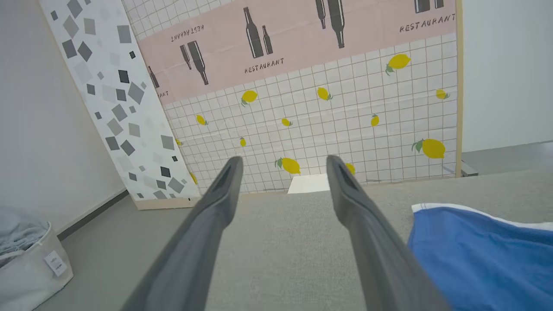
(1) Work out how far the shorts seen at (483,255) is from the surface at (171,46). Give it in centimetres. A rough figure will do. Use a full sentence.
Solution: The direct distance between the shorts seen at (483,255) and the surface at (171,46) works out to 112 centimetres.
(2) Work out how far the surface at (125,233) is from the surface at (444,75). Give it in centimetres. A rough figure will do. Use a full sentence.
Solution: The direct distance between the surface at (125,233) and the surface at (444,75) works out to 175 centimetres.
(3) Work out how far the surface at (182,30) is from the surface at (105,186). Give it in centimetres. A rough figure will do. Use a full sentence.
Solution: The direct distance between the surface at (182,30) and the surface at (105,186) works out to 143 centimetres.
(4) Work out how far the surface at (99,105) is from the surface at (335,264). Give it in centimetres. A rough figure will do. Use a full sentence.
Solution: The direct distance between the surface at (99,105) and the surface at (335,264) works out to 142 centimetres.
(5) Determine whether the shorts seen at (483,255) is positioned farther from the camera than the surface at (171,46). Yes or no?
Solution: No
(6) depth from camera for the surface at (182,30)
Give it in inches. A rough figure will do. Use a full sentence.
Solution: The estimated depth of the surface at (182,30) from the camera is 34 inches.
